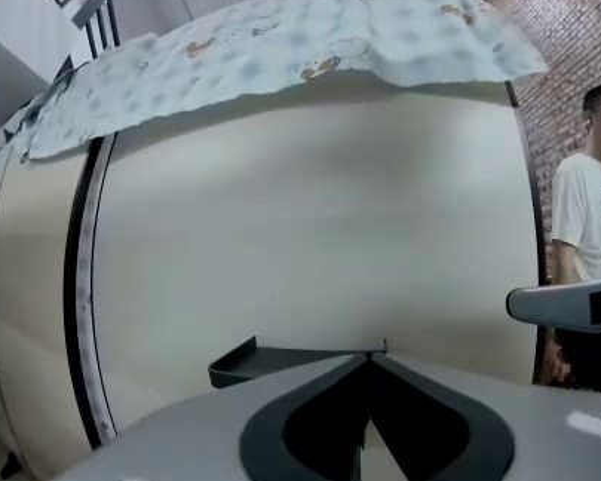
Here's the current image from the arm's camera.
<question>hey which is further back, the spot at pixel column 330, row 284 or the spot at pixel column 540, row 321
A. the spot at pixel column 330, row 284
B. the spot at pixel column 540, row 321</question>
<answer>A. the spot at pixel column 330, row 284</answer>
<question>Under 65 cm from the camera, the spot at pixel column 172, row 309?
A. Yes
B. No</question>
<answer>A. Yes</answer>
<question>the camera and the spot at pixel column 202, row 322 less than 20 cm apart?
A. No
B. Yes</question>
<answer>A. No</answer>
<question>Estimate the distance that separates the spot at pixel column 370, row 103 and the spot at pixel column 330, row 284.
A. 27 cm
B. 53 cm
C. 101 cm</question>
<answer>A. 27 cm</answer>
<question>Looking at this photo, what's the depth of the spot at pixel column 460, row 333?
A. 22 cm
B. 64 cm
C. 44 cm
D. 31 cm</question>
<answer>A. 22 cm</answer>
